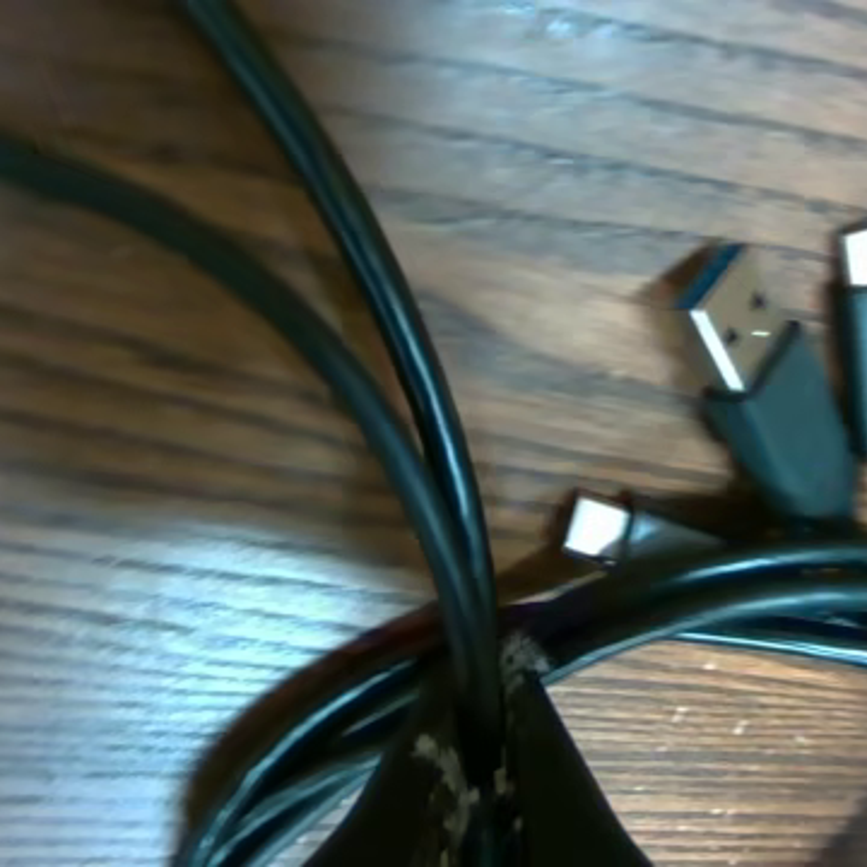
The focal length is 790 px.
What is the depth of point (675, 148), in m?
0.087
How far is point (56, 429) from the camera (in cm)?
8.5
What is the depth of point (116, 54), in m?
0.072
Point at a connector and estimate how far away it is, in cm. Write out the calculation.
Position in the image: (771, 408)
Edges: (709, 412), (823, 371)
Span in the image = sqrt((823 - 709)^2 + (412 - 371)^2) = 121 px
Real span: about 1.6 cm
Distance = focal length * real span / span in the image = 790 * 1.6 / 121 = 10.4 cm
